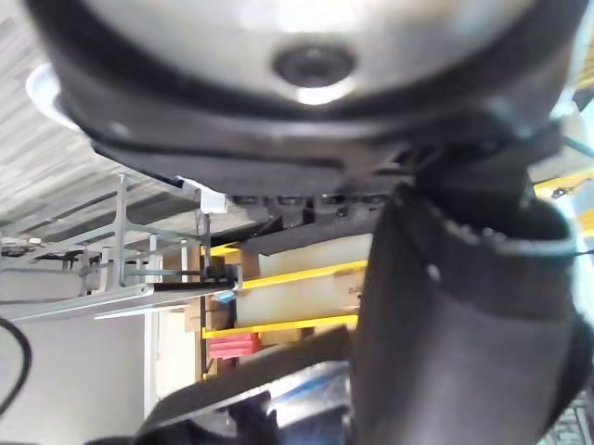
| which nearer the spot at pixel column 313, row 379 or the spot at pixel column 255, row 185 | the spot at pixel column 255, row 185 |
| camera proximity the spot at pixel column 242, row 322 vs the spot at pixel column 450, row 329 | the spot at pixel column 450, row 329 |
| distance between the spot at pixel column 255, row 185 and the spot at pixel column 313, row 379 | 8 cm |
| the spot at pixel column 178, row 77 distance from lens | 4 cm |
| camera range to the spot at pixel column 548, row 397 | 4 cm |
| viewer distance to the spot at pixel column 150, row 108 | 5 cm |
